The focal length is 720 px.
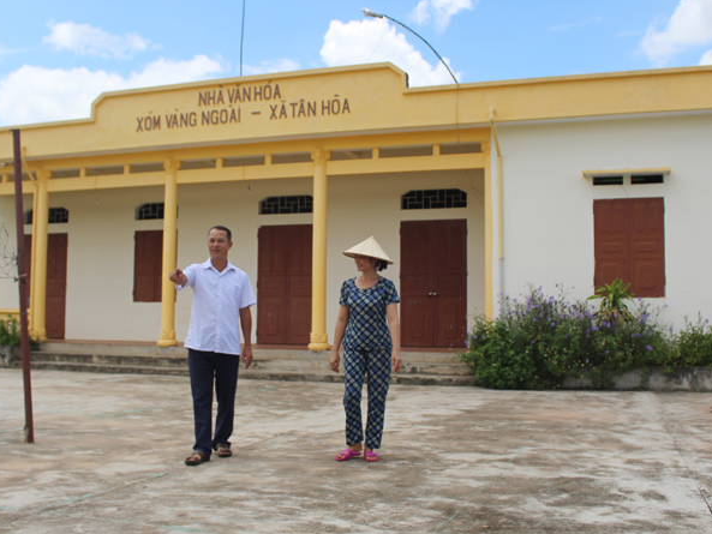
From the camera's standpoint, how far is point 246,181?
13851 mm

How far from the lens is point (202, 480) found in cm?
423

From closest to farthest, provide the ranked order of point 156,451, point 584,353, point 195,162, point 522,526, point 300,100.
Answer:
point 522,526, point 156,451, point 584,353, point 300,100, point 195,162

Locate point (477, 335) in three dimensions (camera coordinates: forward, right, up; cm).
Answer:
(1009, 168, -95)

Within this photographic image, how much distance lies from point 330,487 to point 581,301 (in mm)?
7047

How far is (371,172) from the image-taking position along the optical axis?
37.2 ft

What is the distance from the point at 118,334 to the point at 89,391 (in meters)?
5.83

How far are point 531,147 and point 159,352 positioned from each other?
683cm

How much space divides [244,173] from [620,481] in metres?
8.96

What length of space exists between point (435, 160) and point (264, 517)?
326 inches

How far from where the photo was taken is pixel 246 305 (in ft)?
16.6

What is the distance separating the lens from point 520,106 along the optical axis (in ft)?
34.6

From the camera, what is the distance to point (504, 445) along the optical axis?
17.7ft

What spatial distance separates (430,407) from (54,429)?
3748 mm

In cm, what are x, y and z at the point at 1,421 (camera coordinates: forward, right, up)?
(644, -320, -140)

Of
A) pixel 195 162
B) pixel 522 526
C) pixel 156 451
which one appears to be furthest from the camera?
pixel 195 162

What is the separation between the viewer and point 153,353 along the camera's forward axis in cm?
1213

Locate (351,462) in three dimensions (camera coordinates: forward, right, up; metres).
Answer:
(4.77, -0.03, -1.29)

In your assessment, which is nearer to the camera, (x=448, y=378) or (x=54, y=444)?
(x=54, y=444)

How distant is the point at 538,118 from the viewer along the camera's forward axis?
1044 centimetres

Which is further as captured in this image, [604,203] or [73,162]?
[73,162]

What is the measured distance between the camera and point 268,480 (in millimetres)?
4218

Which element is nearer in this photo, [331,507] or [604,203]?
[331,507]
